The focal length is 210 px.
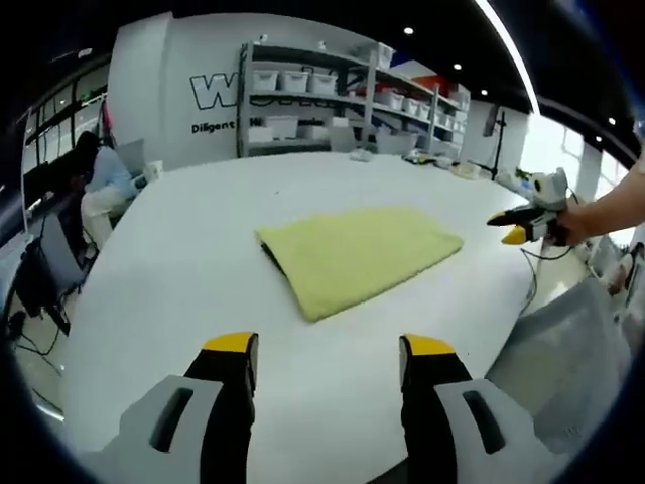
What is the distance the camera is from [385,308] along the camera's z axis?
10.10 inches

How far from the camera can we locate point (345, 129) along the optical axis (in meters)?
2.26

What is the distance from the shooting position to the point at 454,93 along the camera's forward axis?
3.45 meters

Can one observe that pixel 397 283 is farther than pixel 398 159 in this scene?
No

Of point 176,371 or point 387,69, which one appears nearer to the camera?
point 176,371

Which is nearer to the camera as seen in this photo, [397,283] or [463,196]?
[397,283]

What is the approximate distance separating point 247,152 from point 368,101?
1.58 metres

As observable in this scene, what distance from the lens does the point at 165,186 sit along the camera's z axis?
0.61m

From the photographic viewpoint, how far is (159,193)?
55.1 centimetres

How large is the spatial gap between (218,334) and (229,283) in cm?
8.2

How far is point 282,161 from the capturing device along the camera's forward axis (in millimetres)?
927

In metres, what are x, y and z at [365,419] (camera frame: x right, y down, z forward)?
(0.034, 0.157, 0.137)

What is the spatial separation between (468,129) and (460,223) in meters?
5.74

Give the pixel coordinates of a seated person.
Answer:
(106, 183)

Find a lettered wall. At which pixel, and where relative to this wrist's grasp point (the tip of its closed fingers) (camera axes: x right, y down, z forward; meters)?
[216,94], offset (-1.301, -1.782, 1.709)

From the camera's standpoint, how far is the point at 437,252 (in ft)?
1.22

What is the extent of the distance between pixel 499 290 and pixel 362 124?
2.90 metres

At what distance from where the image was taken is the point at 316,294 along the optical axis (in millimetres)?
263

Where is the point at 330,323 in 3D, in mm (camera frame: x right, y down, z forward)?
(4, 93, 232)
